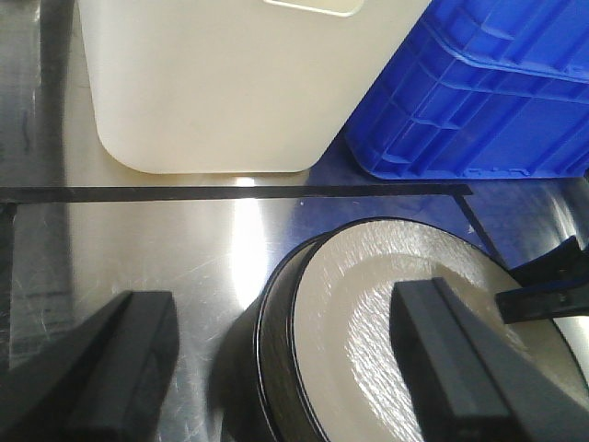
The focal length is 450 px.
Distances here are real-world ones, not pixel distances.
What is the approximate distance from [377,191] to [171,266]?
0.261 meters

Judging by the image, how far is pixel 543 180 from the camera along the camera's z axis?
0.690 metres

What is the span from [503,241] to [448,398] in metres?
0.536

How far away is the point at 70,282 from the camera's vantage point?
330mm

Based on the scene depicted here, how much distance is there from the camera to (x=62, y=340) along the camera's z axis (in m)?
0.090

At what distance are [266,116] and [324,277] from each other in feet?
0.478

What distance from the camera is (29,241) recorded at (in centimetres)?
33.7

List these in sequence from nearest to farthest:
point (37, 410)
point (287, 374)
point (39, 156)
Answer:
1. point (37, 410)
2. point (287, 374)
3. point (39, 156)

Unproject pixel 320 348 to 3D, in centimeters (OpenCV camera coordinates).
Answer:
(2.2, 8.9, 27.4)

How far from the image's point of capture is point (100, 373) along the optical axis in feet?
0.276

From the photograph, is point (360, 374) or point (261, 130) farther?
point (261, 130)

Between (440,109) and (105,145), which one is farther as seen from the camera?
(440,109)

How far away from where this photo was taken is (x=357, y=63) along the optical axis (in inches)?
14.17

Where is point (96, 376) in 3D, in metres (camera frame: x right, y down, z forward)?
(-0.035, 0.032, 0.084)

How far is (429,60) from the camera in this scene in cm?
40.7

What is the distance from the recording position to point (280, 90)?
35.6 centimetres

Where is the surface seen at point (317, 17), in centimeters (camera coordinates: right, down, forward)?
(2.2, -12.5, 31.1)

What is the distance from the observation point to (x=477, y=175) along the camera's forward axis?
596mm

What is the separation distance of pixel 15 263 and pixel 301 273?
202mm

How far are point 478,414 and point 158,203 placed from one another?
1.183 ft

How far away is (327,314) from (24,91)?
0.349 metres

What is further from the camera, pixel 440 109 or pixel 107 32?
pixel 440 109

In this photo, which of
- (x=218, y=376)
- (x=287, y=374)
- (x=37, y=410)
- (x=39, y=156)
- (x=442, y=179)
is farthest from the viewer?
(x=442, y=179)
